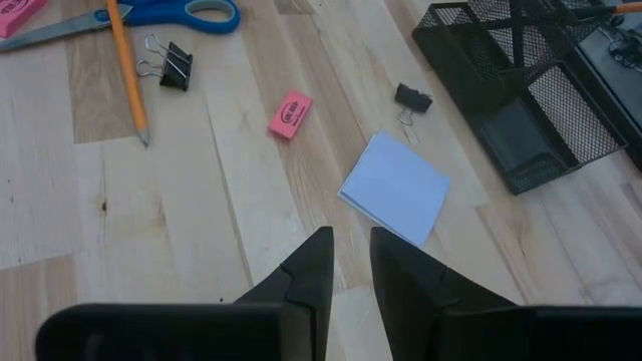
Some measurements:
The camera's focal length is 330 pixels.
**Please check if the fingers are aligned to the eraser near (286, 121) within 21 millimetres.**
no

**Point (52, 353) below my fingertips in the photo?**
yes

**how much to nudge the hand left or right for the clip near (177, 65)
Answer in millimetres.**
122 millimetres left

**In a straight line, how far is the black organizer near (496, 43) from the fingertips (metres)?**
0.322 metres

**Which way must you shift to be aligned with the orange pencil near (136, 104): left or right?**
left

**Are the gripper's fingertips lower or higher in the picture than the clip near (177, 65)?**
lower

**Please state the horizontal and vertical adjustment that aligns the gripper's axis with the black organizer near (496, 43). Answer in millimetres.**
168 millimetres right / 71 millimetres up

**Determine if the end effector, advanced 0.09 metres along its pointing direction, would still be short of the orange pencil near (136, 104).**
yes

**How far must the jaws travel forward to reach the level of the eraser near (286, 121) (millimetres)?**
165 millimetres

